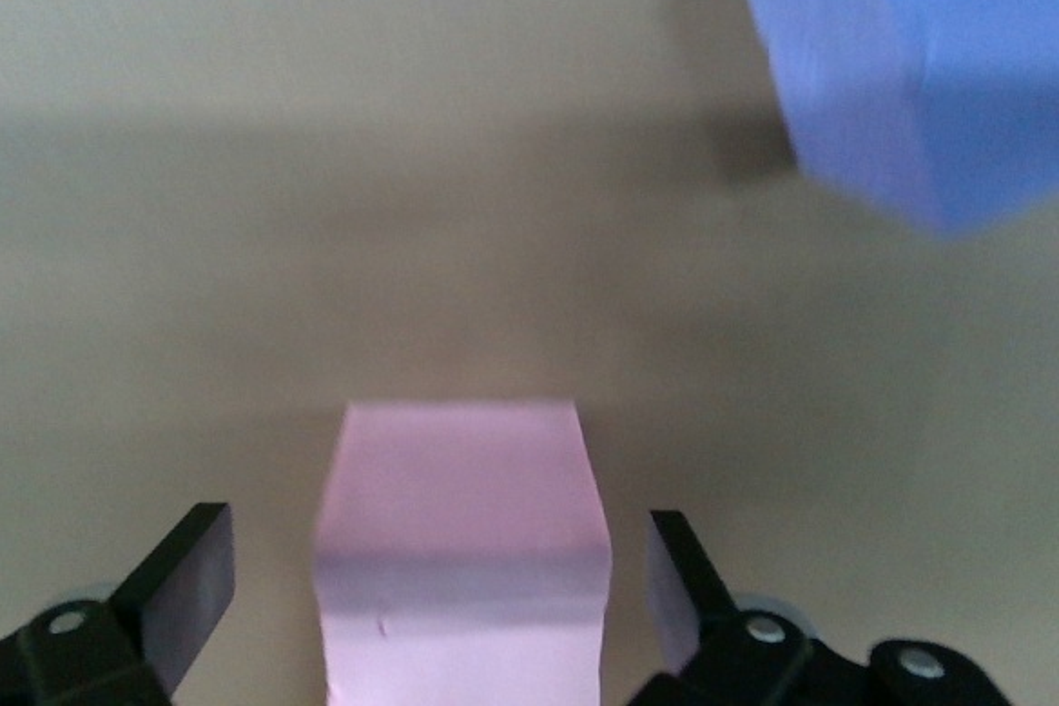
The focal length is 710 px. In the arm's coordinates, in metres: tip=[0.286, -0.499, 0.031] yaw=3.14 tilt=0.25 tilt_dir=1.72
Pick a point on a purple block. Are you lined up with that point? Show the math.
Purple block: pixel (465, 559)
Going straight down, the gripper lands at: (440, 544)
Gap right in the image ≈ 0.006 m
Gap up in the image ≈ 0.016 m (as if seen from straight overhead; perspective puts the point's pixel below the landing spot)
Image right, in the arm's axes = (cos(yaw), sin(yaw)) = (cos(3.14), sin(3.14)) = (-1.000, 0.002)
Image up, in the arm's axes = (-sin(yaw), cos(yaw)) = (-0.002, -1.000)
Move = gap right · image right + gap up · image up = 0.006 · (-1.000, 0.002) + 0.016 · (-0.002, -1.000) = (-0.006, -0.016) m
Goal = tip + move = (0.286, -0.499) + (-0.006, -0.016) = (0.280, -0.515) m
Distance to move = √((-0.006)² + (-0.016)²) = 0.017 m
Lined up (within 0.02 m)? 0.017 < 0.02, so yes
